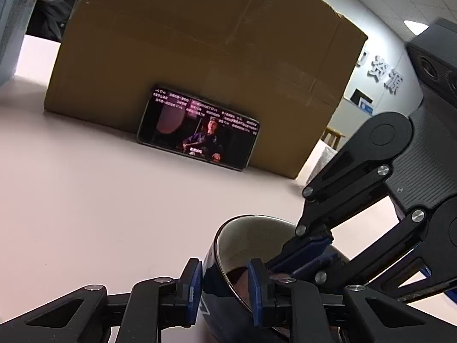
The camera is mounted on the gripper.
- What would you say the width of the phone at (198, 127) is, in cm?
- My estimate is 8.3 cm.
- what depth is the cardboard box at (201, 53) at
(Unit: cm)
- Estimated at 41.2 cm.
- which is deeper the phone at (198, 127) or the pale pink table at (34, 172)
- The phone is further away.
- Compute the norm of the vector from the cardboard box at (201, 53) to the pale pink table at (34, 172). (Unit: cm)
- That's roughly 27.2 cm.
